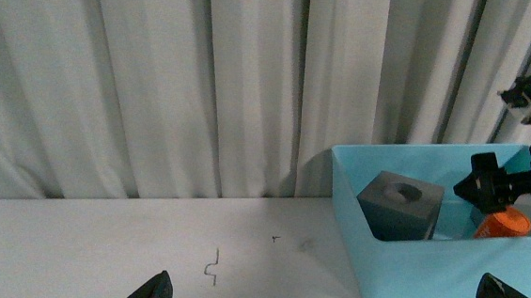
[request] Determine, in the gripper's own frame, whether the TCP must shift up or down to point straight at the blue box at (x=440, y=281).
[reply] down
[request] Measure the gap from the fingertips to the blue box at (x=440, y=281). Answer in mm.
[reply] approx. 347 millimeters
